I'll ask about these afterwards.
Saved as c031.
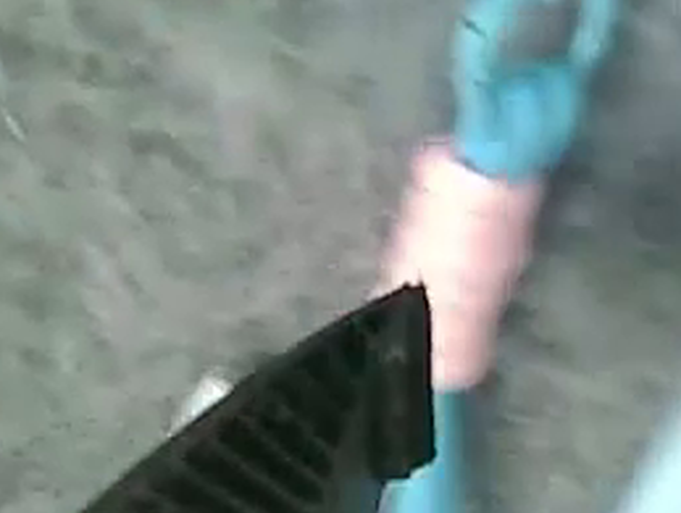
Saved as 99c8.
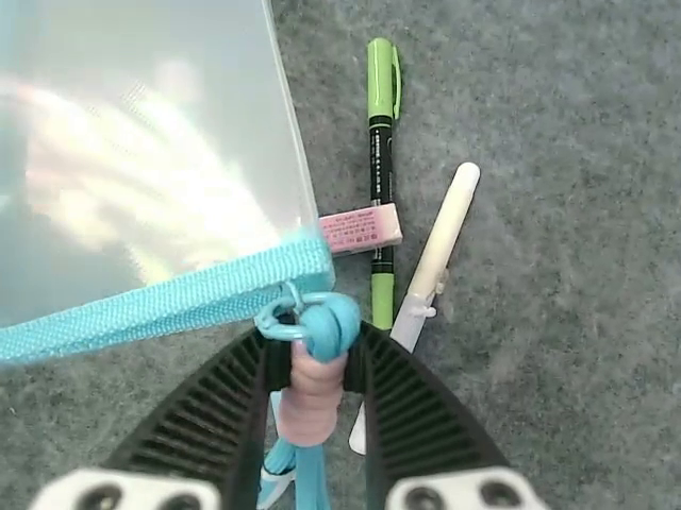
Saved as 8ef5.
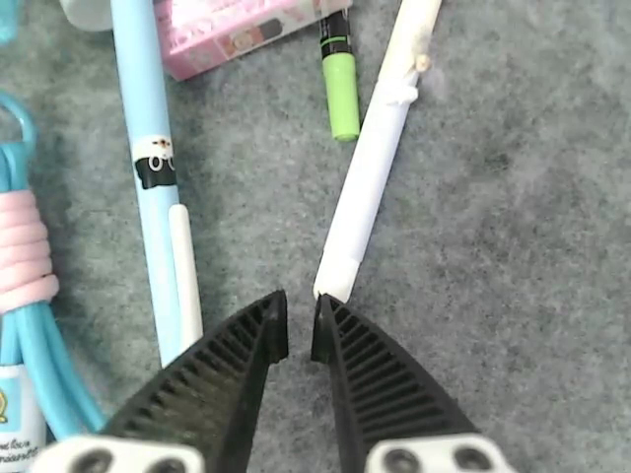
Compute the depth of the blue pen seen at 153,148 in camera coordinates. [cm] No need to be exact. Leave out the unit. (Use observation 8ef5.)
12

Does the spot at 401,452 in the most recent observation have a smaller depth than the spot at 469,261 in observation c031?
Yep.

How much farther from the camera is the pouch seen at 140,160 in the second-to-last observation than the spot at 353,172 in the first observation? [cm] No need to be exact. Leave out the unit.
6

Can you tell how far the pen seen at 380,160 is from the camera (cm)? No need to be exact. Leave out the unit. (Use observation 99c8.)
22

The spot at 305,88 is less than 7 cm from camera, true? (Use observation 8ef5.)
Nope.

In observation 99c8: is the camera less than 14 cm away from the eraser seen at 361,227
Nope.

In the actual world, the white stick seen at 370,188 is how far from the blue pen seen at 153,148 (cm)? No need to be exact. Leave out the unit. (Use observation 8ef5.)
6

